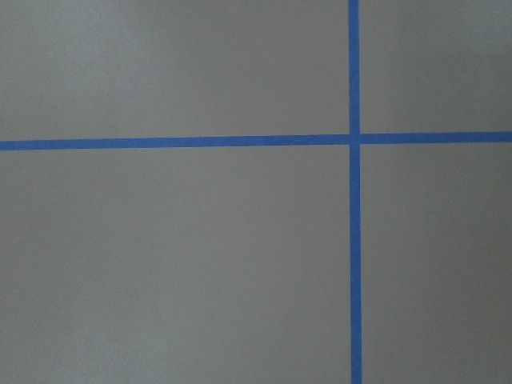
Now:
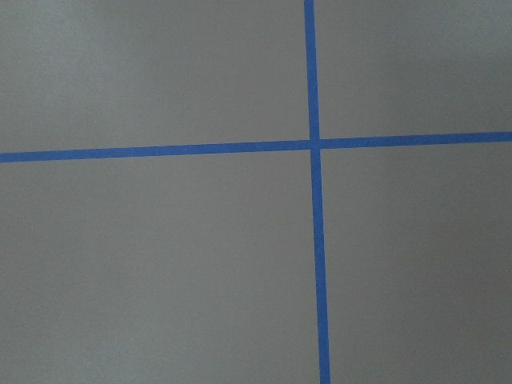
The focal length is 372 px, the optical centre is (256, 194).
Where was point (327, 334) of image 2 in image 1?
[362, 338]
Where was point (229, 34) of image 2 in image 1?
[266, 22]
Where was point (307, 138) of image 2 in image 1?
[347, 132]
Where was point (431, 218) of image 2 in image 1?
[476, 220]
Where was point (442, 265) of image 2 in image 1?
[485, 269]
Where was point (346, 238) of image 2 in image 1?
[384, 238]
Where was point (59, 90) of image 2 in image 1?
[90, 77]
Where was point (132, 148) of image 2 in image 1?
[164, 139]
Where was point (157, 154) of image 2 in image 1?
[189, 145]
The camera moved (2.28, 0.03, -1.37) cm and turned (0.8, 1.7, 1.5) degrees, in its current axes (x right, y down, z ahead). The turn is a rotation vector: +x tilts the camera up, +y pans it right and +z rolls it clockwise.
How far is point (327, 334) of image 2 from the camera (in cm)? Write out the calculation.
Match in image 1: (362, 338)
Lens distortion: small
Without the rotation = (362, 338) rotated by (-0.8, -1.7, -1.5) degrees = (354, 340)
Parallax in x = 354 − 327 = 27 px
Pixels from centre = 354 − 256 = 98 px
Depth = (focal length × move right − pixels from centre × move ahead) / parallax = (372 × 2.28 − 98 × (-1.37)) / 27 = (848.16 − (-134.26)) / 27 = 982.42 / 27 = 36.4 cm
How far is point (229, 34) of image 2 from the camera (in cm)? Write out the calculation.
Match in image 1: (266, 22)
Lens distortion: small
Without the rotation = (266, 22) rotated by (-0.8, -1.7, -1.5) degrees = (251, 28)
Parallax in x = 251 − 229 = 22 px
Pixels from centre = 251 − 256 = -5 px
Depth = (focal length × move right − pixels from centre × move ahead) / parallax = (372 × 2.28 − (-5) × (-1.37)) / 22 = (848.16 − 6.85) / 22 = 841.31 / 22 = 38.2 cm
